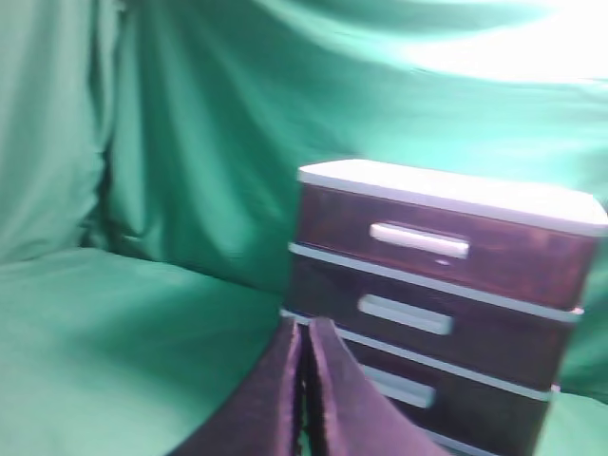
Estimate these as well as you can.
how far apart pixel 429,90 and pixel 332,192
Answer in cm. Digits only. -> 30.2
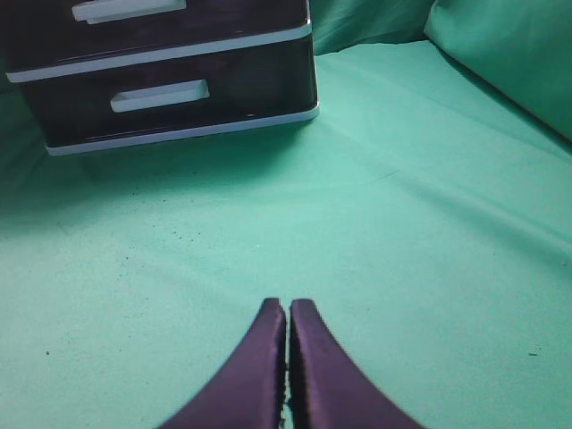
how far apart pixel 431,256 and pixel 78,12
Answer in cm. Digits only. -> 39.5
